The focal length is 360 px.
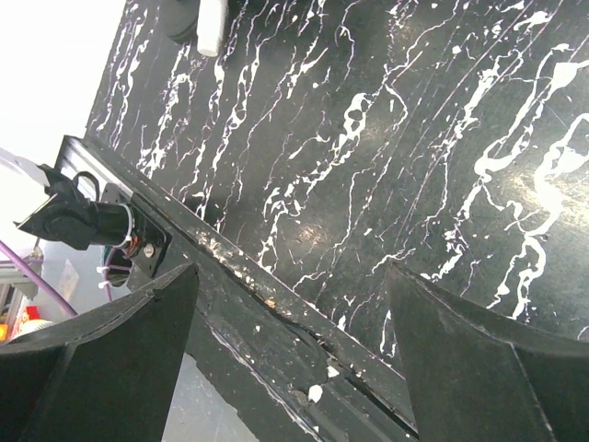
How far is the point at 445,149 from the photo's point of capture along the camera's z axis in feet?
0.952

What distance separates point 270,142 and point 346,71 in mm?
109

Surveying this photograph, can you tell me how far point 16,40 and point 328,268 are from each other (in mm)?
649

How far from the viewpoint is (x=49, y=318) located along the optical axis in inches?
27.08

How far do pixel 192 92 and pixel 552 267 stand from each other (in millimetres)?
454

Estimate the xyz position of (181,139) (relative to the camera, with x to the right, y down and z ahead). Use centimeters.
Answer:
(-15.6, -11.7, 49.7)

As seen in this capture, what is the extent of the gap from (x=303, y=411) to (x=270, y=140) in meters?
0.281

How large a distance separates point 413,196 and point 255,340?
0.223 m

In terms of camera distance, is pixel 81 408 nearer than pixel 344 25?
Yes

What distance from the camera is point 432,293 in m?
0.107

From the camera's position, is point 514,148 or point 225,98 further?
point 225,98

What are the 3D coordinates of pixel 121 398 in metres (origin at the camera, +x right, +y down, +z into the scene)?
(-0.041, 0.041, 0.084)

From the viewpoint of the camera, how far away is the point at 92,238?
47.6cm

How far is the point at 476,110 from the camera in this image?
0.917ft

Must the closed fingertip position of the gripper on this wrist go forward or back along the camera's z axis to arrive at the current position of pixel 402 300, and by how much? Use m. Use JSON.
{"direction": "back", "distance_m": 0.021}

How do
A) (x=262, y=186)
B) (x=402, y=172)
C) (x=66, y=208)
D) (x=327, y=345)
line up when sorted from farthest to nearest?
(x=66, y=208)
(x=262, y=186)
(x=327, y=345)
(x=402, y=172)

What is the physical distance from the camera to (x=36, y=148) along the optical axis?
2.245 ft

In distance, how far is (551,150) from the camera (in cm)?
24.8

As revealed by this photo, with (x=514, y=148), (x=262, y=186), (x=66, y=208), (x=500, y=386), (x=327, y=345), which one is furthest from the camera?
(x=66, y=208)

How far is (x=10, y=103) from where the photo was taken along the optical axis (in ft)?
2.041

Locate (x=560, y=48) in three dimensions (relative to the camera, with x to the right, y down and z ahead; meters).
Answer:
(0.187, -0.124, 0.251)

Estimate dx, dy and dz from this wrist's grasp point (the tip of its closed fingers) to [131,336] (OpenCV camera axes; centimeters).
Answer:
(-3.9, 0.8, -6.0)

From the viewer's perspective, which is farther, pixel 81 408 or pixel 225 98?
pixel 225 98

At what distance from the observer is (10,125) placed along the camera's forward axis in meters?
0.637

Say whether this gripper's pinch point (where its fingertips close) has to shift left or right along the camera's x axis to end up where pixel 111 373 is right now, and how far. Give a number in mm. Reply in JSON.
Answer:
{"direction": "left", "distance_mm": 39}

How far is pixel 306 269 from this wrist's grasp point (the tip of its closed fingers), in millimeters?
211

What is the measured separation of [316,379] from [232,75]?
14.27 inches
